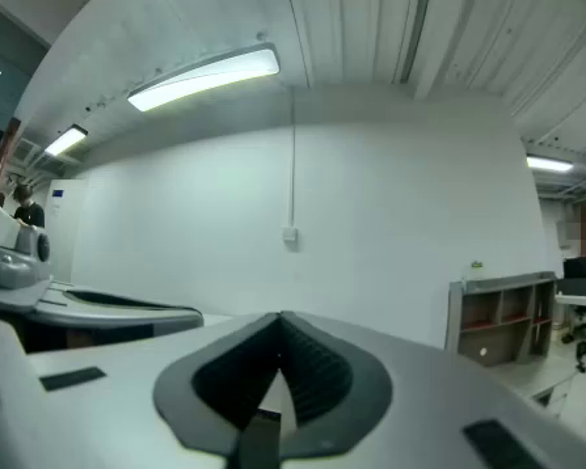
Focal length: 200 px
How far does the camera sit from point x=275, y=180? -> About 1.37 m.
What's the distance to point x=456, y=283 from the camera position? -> Roughly 1.02 m from the viewpoint.
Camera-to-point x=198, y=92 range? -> 1.42 m, roughly.
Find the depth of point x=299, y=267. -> Somewhere near 1.27 m.
